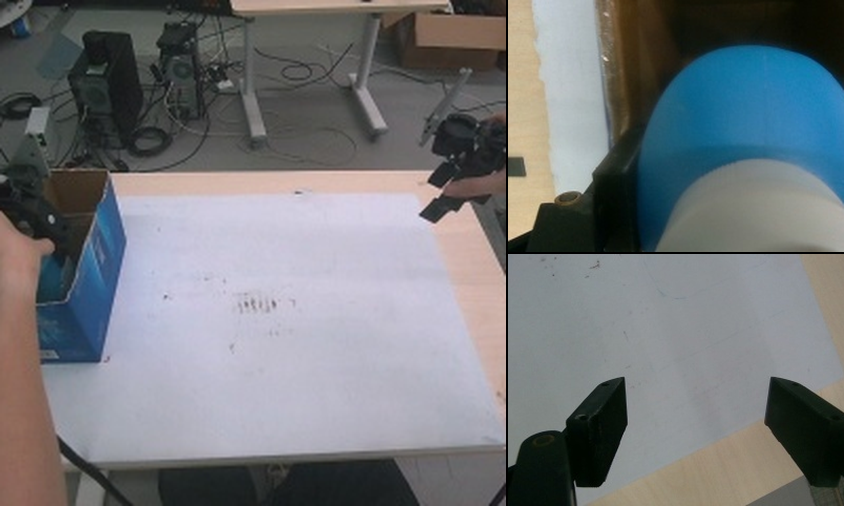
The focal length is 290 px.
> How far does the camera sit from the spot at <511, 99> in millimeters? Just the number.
298
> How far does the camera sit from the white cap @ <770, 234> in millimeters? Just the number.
44
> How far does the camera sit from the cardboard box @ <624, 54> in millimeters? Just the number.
91
